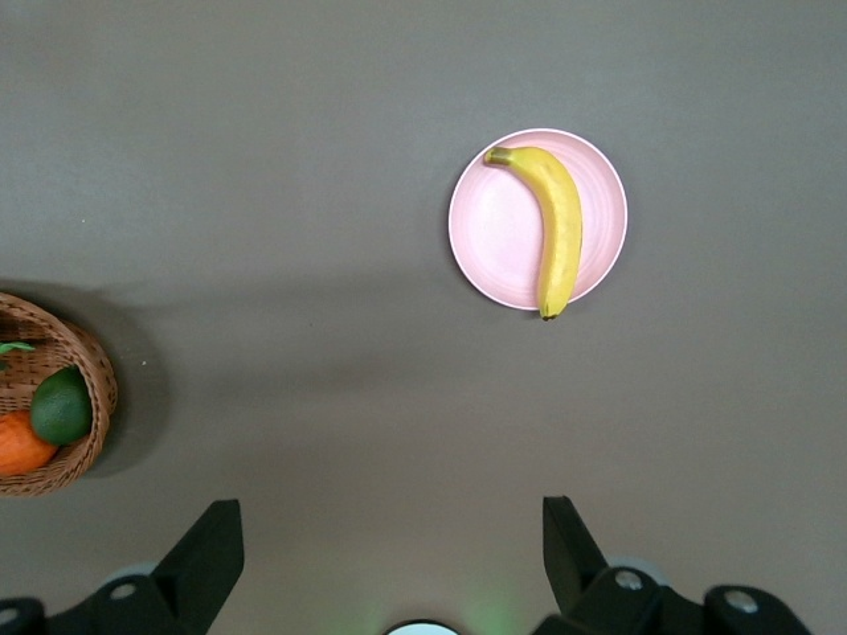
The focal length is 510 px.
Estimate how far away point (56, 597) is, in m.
0.704
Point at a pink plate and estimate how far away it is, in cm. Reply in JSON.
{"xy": [495, 217], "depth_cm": 57.9}
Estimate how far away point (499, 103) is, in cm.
55.8
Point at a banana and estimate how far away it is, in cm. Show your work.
Position in the image: (543, 172)
Opposite edges: (520, 147), (572, 289)
Apparent span = sqrt((572 - 520)^2 + (289 - 147)^2) = 151 px
Real span: about 16.1 cm
Depth = focal length * real span / apparent span = 510 * 16.1 / 151 = 54.4 cm
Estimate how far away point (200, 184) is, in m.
0.580
